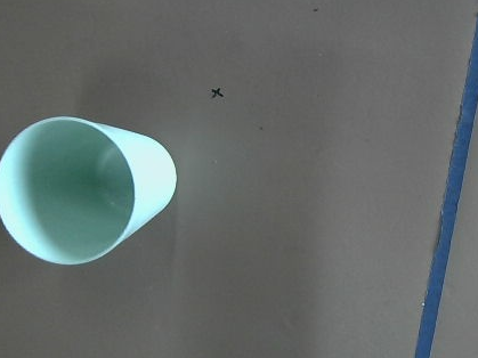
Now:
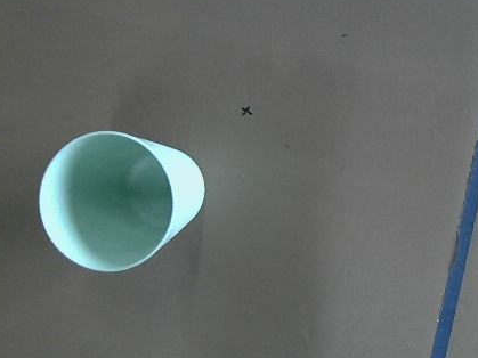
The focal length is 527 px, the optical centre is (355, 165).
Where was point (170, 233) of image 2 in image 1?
[136, 222]
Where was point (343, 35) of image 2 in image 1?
[315, 10]
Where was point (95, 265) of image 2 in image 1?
[56, 257]
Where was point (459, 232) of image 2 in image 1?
[442, 212]
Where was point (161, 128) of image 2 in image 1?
[128, 113]
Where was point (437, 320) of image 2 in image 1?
[423, 304]
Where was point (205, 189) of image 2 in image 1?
[177, 176]
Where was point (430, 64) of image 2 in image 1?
[407, 37]
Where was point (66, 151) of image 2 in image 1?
[22, 138]
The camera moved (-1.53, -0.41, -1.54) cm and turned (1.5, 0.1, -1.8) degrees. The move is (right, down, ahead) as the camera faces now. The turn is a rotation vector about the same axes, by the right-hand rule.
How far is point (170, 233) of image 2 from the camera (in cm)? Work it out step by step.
Match in image 1: (136, 222)
Lens distortion: small
Corrected for the turn = (136, 222) rotated by (-1.5, -0.1, 1.8) degrees = (132, 229)
Shift in x = 132 - 170 = -38 px
Pixels from centre = 132 - 355 = -223 px
Depth = (focal length * move right - pixels from centre * move ahead) / shift = (527 * (-1.53) - (-223) * (-1.54)) / (-38) = (-806.31 - 343.42) / (-38) = -1149.73 / (-38) = 30.3 cm
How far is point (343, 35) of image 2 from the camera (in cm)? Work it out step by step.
Match in image 1: (315, 10)
Lens distortion: small
Corrected for the turn = (315, 10) rotated by (-1.5, -0.1, 1.8) degrees = (319, 24)
Shift in x = 319 - 343 = -24 px
Pixels from centre = 319 - 355 = -36 px
Depth = (focal length * move right - pixels from centre * move ahead) / shift = (527 * (-1.53) - (-36) * (-1.54)) / (-24) = (-806.31 - 55.44) / (-24) = -861.75 / (-24) = 35.9 cm
